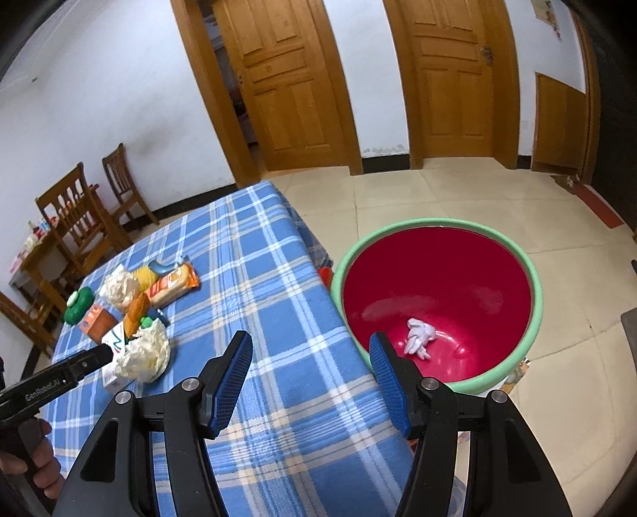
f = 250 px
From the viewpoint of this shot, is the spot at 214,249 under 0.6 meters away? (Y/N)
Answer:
Y
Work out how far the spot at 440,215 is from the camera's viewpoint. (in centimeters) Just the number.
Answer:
115
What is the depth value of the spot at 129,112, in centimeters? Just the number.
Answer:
128
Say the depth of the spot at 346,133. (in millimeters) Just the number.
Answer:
1471
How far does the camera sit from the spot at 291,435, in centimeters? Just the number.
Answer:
14
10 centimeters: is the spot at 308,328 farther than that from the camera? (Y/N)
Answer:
Y
